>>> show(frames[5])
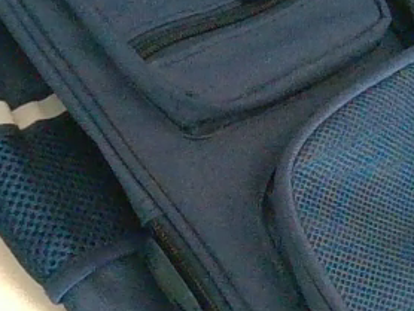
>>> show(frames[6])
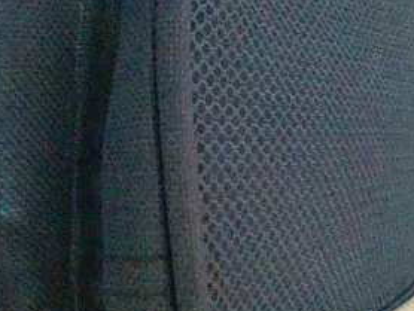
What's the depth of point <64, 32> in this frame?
Approximately 9.7 cm
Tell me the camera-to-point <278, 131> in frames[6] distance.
Approximately 11.3 cm
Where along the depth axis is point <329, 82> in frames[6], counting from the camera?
Approximately 13.2 cm
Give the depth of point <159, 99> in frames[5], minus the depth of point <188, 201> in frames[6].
12.9 cm
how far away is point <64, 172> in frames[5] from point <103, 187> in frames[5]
Approximately 1.7 cm
